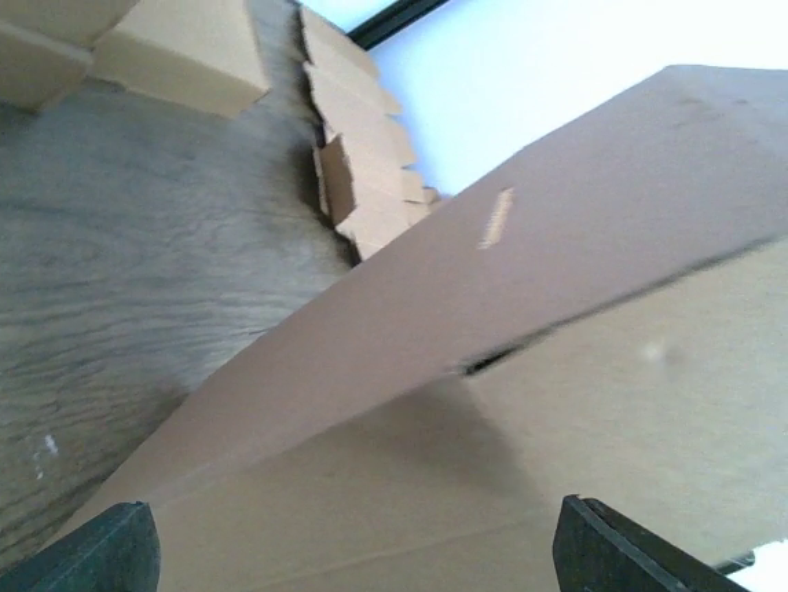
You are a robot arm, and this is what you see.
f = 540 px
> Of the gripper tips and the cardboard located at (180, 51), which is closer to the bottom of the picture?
The gripper tips.
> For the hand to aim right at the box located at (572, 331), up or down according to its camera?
Up.
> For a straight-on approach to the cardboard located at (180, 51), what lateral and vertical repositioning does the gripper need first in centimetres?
Left: 13.0 cm, then up: 9.6 cm.
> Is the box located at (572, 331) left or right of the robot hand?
Right.
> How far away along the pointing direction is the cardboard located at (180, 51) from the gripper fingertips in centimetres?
37.8 cm.
